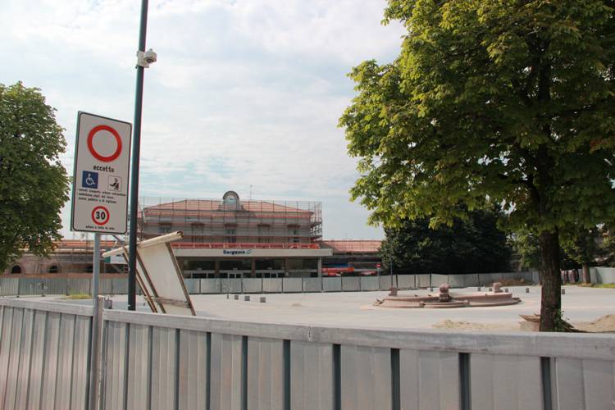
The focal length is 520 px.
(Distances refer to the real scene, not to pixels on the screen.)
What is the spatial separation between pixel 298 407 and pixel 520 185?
9.96 metres

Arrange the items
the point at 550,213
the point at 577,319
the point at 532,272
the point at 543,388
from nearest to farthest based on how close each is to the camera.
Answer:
the point at 543,388, the point at 550,213, the point at 577,319, the point at 532,272

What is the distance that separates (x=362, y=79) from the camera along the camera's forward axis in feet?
43.3

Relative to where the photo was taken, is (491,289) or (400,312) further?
(491,289)

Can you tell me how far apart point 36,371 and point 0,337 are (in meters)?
1.45

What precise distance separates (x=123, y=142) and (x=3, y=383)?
139 inches

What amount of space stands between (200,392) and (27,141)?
2822 centimetres

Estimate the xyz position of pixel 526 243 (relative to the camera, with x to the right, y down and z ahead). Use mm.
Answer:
(27064, 4722, 63781)

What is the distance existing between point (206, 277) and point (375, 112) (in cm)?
6296

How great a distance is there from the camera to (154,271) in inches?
344

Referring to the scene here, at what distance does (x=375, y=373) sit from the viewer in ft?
9.26

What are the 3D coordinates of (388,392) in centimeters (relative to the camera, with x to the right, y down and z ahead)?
(43, 100, 274)

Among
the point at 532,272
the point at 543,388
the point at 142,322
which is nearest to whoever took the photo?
the point at 543,388

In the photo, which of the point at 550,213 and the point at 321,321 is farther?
the point at 321,321

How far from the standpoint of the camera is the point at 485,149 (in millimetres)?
10641

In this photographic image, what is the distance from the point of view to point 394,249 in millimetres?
67250

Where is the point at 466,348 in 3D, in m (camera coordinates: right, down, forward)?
(0.76, 0.69, 2.48)

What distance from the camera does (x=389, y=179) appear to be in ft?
42.0

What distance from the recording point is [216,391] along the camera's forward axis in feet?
12.2

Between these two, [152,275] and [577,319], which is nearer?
[152,275]

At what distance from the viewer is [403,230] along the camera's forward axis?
67062 mm

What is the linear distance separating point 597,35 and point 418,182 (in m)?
4.62

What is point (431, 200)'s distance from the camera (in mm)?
12281
